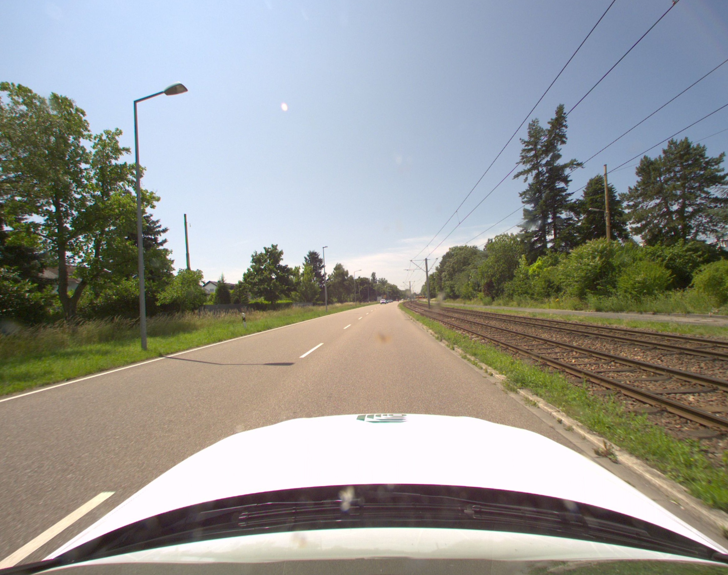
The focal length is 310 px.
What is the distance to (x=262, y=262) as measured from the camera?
44.8 metres

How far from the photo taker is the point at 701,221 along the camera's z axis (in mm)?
28813

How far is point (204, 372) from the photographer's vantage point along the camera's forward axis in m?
7.18

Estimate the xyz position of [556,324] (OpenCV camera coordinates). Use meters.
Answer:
(9.75, 1.84, 15.02)

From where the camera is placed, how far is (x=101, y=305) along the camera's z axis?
20656 millimetres

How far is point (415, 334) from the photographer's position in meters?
14.0

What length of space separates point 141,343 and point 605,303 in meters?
27.5

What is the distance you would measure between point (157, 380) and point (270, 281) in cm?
3741

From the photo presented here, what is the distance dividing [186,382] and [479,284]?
195 ft

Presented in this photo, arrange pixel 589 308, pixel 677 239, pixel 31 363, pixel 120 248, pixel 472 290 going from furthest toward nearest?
pixel 472 290 > pixel 677 239 > pixel 589 308 > pixel 120 248 > pixel 31 363

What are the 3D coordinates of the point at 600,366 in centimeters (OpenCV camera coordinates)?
(518, 170, 641)

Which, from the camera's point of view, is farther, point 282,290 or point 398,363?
point 282,290

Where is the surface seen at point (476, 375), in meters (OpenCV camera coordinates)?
(2.30, 1.77, 6.07)

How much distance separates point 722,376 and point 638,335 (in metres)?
5.69

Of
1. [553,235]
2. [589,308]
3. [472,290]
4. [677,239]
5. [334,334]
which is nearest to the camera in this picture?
[334,334]

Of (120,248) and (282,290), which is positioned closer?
(120,248)

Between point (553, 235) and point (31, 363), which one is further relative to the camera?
point (553, 235)

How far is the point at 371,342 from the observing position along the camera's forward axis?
11.6m

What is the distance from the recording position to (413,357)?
829cm

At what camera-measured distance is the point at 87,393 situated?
5.80 meters

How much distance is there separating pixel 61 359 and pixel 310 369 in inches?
274

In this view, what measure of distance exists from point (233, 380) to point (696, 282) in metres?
22.2

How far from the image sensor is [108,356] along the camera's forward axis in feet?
29.1
